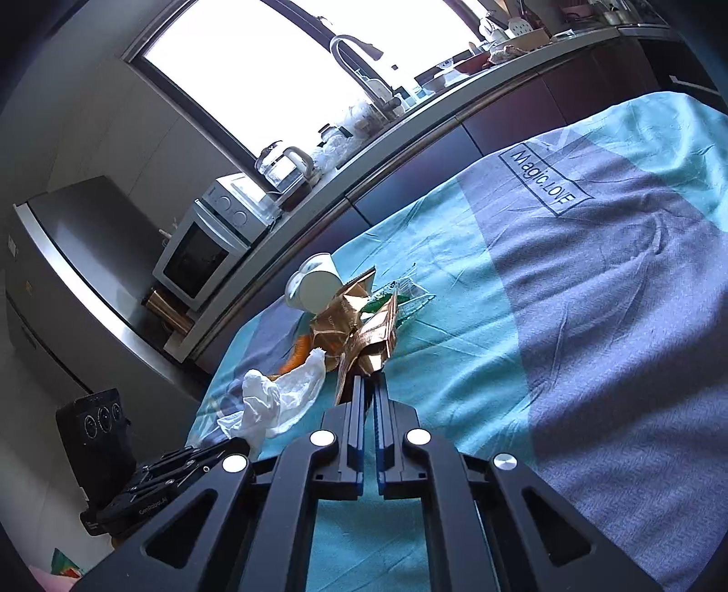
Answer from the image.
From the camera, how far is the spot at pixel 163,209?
101.3 centimeters
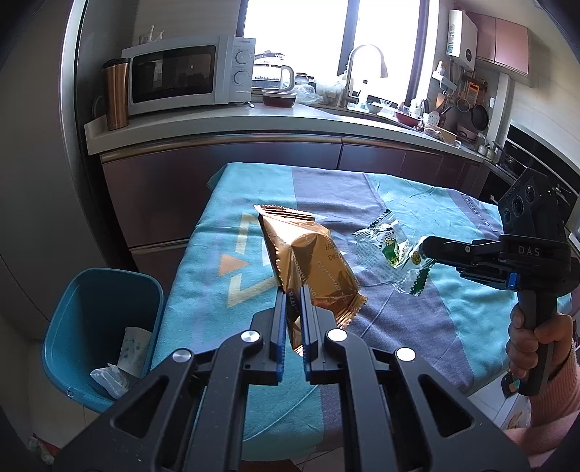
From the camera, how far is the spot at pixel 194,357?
6.4 centimeters
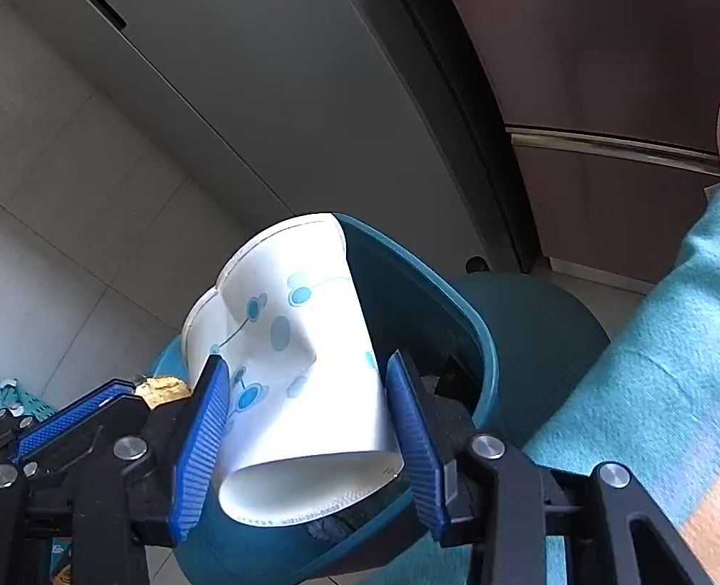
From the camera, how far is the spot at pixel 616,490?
6.7 centimeters
